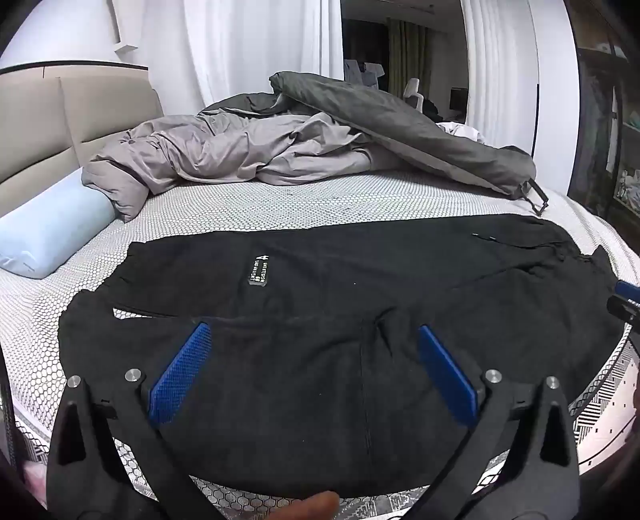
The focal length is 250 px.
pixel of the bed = x=280, y=204
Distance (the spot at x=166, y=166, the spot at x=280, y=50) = 166.7 centimeters
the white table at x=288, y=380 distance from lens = white table not visible
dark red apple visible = no
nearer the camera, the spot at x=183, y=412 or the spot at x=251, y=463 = the spot at x=251, y=463
